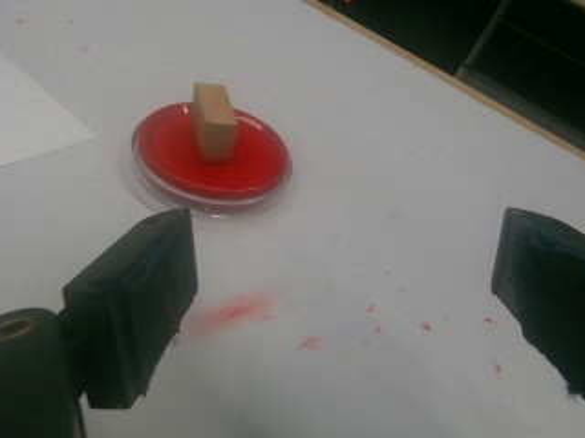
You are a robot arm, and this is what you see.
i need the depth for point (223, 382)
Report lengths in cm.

Roughly 13.8 centimetres.

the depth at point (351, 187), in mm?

Roughly 240 millimetres.

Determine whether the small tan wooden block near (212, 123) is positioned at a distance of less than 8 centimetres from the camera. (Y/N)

N.

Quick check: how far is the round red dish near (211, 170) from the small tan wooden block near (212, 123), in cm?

Roughly 2.3 centimetres.

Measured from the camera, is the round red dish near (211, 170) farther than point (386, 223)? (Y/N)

N.

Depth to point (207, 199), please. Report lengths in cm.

Roughly 18.1 centimetres.

